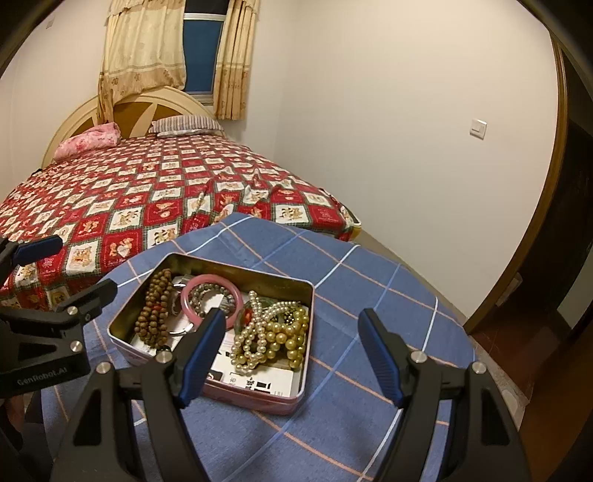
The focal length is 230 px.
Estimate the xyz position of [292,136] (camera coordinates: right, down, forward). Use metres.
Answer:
(0.032, -1.169, 2.070)

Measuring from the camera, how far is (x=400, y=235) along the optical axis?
133.1cm

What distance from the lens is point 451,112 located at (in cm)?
80.5

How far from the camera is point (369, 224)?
154.0cm

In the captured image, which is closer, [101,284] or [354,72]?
[101,284]

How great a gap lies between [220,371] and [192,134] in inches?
73.73

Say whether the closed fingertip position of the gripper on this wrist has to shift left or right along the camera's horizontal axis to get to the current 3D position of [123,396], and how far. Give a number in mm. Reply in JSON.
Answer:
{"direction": "left", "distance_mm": 63}

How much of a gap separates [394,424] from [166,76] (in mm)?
2463

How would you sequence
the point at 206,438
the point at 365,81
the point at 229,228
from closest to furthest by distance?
the point at 206,438 < the point at 229,228 < the point at 365,81

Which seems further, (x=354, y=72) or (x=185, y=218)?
(x=354, y=72)

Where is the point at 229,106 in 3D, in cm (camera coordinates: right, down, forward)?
(-57.3, -141.6, 180.6)

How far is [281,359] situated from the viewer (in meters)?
0.23

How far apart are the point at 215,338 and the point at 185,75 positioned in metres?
2.42

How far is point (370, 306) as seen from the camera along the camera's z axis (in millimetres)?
310

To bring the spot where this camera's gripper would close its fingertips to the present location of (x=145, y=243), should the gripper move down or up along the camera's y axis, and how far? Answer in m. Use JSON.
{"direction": "up", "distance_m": 0.056}

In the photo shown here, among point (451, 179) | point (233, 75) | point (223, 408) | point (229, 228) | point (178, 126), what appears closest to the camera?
point (223, 408)

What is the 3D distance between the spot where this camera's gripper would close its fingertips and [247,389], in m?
0.08

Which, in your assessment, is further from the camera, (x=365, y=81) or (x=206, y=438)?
(x=365, y=81)

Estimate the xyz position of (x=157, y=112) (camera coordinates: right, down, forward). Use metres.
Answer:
(-1.198, -1.282, 1.519)

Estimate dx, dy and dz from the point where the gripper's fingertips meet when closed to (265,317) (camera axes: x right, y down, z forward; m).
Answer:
(-0.025, 0.031, 0.100)

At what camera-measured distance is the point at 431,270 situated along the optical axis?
117.3 cm

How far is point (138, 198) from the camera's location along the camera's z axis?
0.47 metres

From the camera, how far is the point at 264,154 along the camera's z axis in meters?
2.39

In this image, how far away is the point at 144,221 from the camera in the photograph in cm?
40.4

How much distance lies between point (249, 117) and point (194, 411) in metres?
2.50

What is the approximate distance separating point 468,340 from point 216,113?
2.35 m

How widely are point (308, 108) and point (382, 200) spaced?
1122mm
